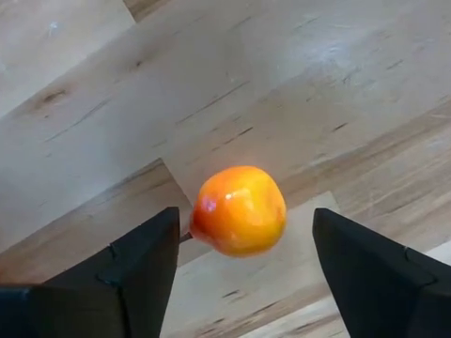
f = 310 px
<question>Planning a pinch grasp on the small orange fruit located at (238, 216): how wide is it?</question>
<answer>around 3.2 centimeters</answer>
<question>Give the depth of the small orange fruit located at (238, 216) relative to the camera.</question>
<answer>around 10.0 centimeters</answer>
